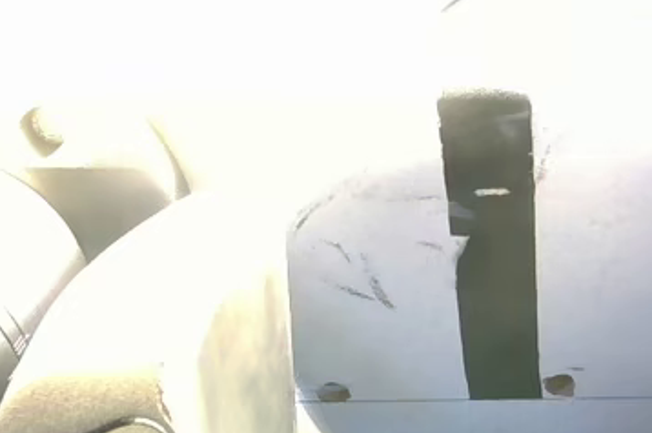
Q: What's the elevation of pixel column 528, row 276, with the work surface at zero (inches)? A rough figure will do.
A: about 0 in
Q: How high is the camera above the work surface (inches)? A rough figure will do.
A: about 6 in
